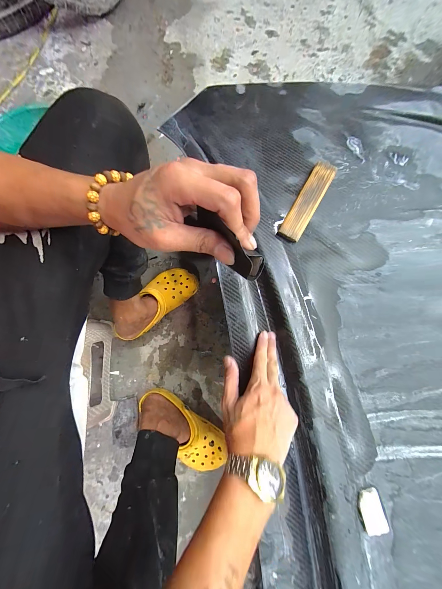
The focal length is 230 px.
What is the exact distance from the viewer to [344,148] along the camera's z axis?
0.413 m

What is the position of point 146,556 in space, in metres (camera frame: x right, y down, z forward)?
(-0.092, 0.325, 0.282)

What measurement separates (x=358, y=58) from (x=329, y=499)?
1370 mm

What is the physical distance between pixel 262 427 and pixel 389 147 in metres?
0.517

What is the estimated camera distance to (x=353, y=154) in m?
0.412

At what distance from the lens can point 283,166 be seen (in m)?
0.409

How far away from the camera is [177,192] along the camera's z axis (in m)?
0.169

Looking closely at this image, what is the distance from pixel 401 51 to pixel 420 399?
4.244ft

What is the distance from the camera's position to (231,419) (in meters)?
0.275

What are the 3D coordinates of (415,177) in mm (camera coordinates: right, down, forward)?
(341, -205, 398)

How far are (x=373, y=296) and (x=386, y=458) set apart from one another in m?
0.221

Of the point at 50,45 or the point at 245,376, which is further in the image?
the point at 50,45

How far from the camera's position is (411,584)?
11.03 inches

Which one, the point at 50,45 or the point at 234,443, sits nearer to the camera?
the point at 234,443

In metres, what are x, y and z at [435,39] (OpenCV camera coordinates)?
(0.850, -1.014, 0.901)

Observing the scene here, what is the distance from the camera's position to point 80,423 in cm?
41.6

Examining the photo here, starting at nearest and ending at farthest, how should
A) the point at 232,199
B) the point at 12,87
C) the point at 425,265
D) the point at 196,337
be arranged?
the point at 232,199, the point at 425,265, the point at 196,337, the point at 12,87

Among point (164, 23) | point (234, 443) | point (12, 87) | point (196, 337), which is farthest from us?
point (164, 23)

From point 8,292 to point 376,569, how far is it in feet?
1.921

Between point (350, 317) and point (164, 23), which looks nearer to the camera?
point (350, 317)

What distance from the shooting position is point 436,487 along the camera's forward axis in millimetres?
289

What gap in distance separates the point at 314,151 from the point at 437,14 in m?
1.246

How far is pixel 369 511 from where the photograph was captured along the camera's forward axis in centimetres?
29.2
